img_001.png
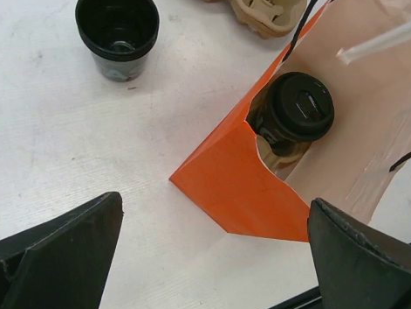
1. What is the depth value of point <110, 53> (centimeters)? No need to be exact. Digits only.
38
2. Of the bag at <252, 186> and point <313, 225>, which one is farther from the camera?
bag at <252, 186>
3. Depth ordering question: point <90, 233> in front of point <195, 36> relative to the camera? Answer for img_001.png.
yep
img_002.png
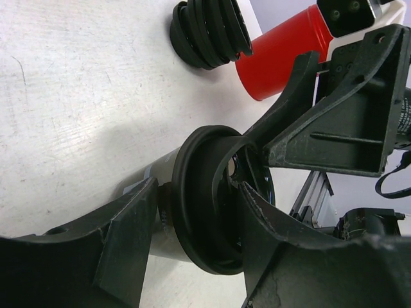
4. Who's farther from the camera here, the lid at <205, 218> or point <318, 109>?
point <318, 109>
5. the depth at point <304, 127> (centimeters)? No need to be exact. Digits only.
16
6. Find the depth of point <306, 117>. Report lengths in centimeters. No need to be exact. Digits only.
16
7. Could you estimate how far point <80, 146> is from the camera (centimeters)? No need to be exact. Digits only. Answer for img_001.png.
45
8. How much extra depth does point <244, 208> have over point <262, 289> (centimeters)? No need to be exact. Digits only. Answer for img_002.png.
3
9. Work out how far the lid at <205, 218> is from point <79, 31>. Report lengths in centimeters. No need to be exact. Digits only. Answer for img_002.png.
20
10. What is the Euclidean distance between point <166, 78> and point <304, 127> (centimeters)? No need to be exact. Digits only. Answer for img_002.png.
18
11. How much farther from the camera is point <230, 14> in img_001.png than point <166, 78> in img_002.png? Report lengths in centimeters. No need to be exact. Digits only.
26
